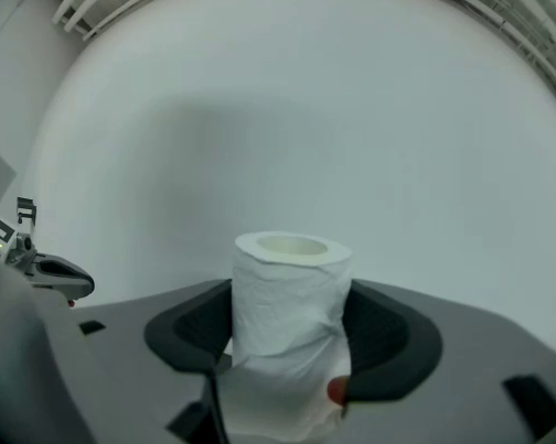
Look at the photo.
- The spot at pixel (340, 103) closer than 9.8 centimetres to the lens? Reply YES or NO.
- NO
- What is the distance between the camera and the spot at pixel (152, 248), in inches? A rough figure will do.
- Around 9 inches
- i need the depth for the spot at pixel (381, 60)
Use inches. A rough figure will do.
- Around 7 inches
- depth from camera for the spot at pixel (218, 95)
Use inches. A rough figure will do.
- Around 9 inches
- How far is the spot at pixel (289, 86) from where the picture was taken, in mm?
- Around 200 millimetres
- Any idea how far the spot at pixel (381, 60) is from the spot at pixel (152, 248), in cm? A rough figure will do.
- Around 50 centimetres
